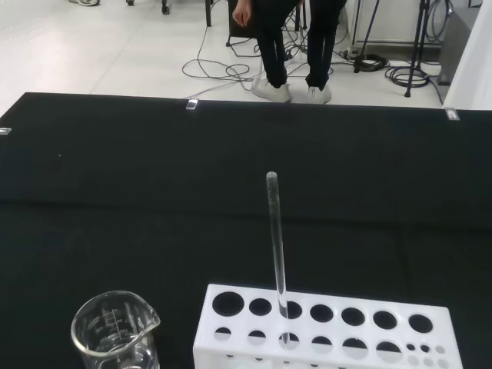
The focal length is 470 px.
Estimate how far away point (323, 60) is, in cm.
218.5
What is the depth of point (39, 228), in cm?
65.2
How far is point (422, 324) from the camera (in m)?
0.43
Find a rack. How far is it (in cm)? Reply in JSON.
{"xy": [330, 330], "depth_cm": 42.0}
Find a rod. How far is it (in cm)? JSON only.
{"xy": [275, 238], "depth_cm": 37.4}
